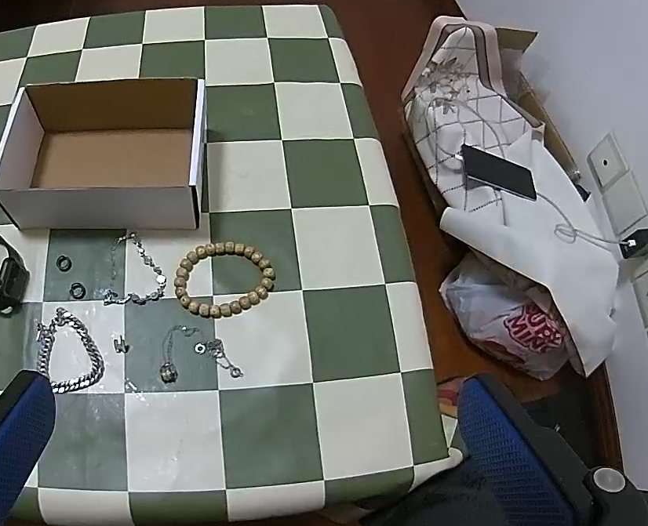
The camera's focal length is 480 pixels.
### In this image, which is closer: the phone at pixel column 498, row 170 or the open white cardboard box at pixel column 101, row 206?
the open white cardboard box

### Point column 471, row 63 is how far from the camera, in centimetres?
roughly 85.8cm

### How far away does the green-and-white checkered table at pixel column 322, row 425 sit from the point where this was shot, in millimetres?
roughly 368mm

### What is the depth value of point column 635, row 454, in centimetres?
roughly 72.6cm

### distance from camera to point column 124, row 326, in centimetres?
roughly 37.0cm

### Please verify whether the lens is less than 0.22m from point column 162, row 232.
nope

